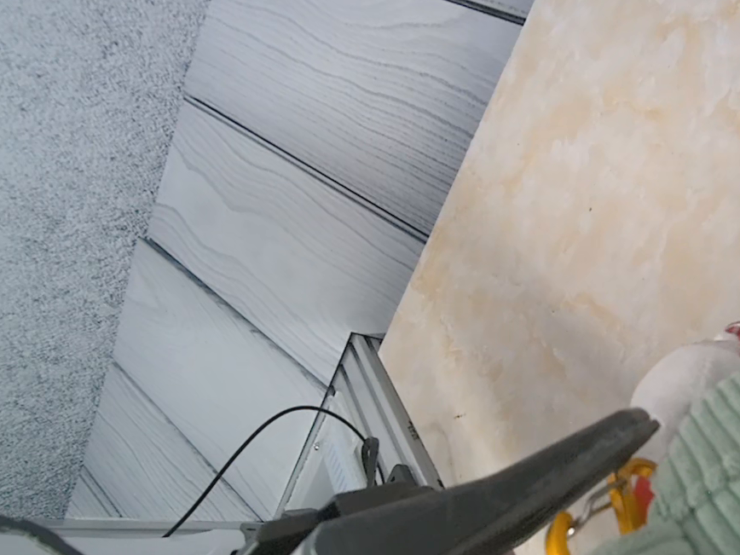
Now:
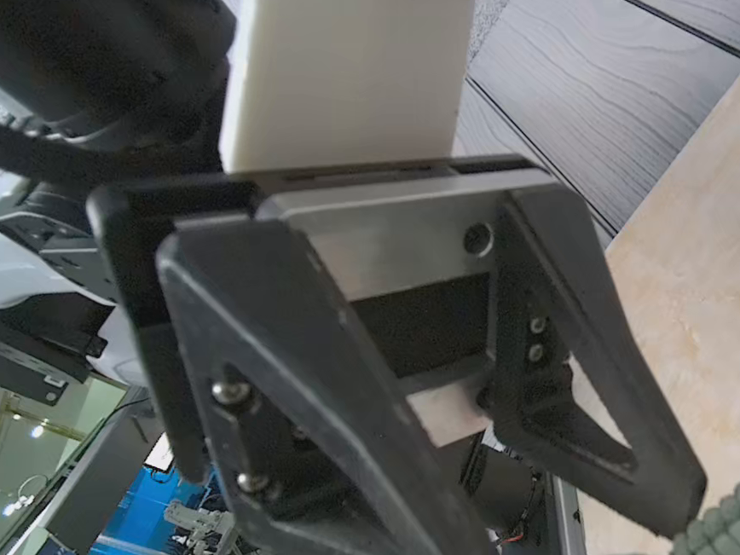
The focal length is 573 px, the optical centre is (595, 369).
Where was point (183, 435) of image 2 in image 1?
moved
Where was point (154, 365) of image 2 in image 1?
moved
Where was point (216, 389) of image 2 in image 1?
out of view
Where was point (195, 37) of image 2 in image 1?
moved
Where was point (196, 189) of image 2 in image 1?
moved
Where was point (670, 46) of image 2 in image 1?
[430, 19]
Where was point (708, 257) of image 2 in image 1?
[544, 263]
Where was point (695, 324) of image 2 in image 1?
[552, 341]
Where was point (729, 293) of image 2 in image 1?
[580, 302]
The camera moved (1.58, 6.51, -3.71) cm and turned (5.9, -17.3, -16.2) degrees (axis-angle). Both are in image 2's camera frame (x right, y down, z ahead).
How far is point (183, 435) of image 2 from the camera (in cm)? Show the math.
Same point in image 1: it moved, so can't triangulate
Estimated depth ≈ 12.7 cm
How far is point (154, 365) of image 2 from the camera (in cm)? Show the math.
Same point in image 1: it moved, so can't triangulate
Estimated depth ≈ 11.6 cm
